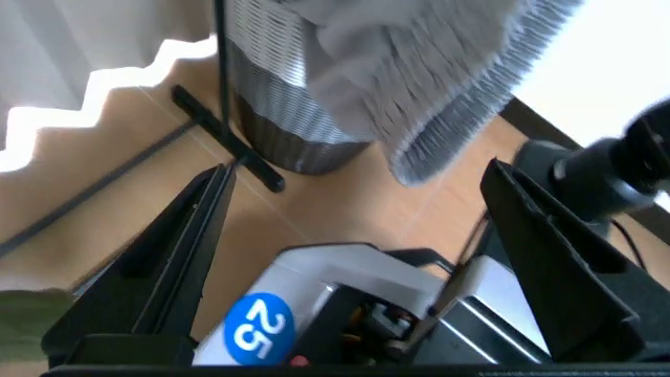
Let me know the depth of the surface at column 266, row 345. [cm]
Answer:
46.4
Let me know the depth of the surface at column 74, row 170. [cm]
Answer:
72.9
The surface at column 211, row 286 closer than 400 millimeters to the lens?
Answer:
No.
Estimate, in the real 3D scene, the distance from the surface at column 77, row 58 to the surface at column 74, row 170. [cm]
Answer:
23.4
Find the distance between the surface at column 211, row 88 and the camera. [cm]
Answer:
92.0
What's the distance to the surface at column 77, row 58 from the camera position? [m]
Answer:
0.672
